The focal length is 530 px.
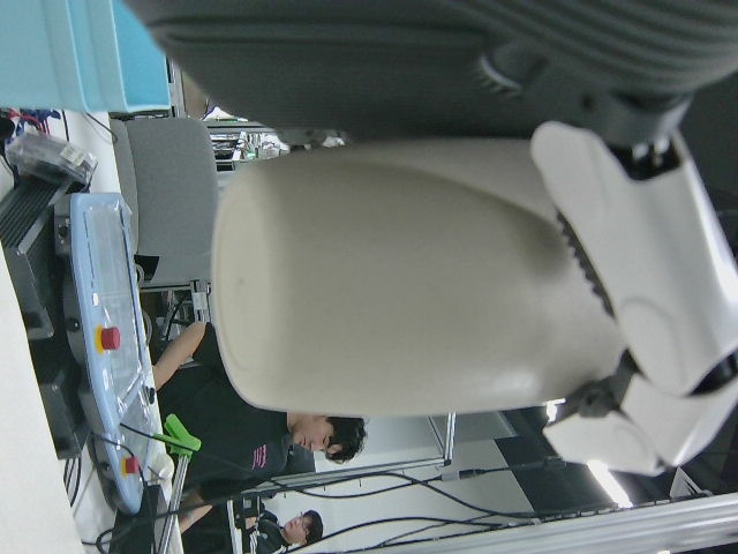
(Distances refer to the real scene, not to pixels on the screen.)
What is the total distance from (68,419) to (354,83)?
0.68 m

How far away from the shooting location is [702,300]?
0.08 m

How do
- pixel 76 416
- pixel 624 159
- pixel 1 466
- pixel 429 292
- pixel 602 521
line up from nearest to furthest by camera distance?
pixel 624 159 < pixel 429 292 < pixel 1 466 < pixel 76 416 < pixel 602 521

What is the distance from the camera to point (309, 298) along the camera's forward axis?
9.8 centimetres

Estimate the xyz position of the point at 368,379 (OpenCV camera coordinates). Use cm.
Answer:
(0.0, 2.0, 10.4)

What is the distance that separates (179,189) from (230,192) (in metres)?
1.68

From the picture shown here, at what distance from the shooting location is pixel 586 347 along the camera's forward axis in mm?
109

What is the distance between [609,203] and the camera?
0.08m

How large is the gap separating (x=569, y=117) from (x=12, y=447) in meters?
0.53

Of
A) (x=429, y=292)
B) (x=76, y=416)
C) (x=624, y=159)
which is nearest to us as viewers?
(x=624, y=159)

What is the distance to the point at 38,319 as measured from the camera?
0.58m

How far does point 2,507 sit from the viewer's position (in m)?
0.44

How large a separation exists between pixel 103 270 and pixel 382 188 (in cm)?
68.1

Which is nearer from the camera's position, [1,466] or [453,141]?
[453,141]

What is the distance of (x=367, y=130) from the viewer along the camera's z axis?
0.339ft

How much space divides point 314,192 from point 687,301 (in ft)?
0.21

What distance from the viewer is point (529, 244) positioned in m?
0.10

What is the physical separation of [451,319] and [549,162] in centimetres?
3.3

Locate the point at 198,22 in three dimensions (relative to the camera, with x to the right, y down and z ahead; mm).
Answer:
(-24, -36, 76)

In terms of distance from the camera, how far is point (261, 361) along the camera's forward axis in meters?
0.10

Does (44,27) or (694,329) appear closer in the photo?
(694,329)

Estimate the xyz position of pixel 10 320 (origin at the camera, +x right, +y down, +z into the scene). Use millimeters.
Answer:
(-316, 40, 467)
